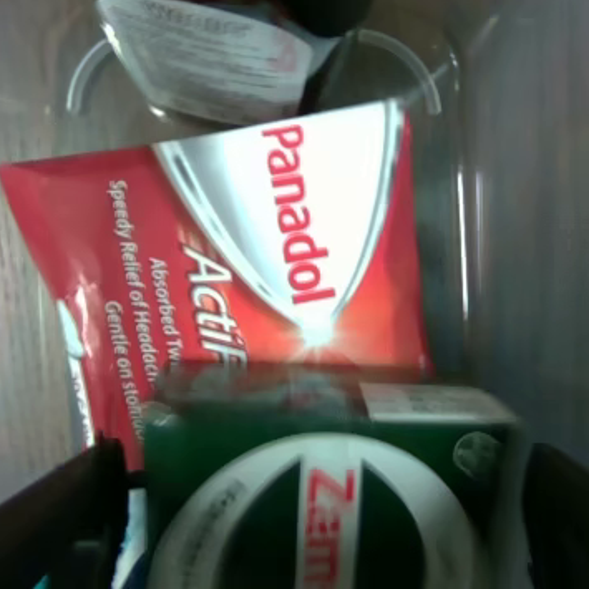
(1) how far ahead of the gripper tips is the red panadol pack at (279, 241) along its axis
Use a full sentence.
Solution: Ignoring sideways offset, the red panadol pack at (279, 241) is ahead of the fingertips along the gripper's pointing direction by 26mm.
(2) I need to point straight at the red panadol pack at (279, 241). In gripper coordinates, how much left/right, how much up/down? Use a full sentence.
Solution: The in-plane displacement from the gripper axis to the red panadol pack at (279, 241) amounts to 9mm to the left and 36mm up.
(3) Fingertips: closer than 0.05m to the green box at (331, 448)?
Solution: yes
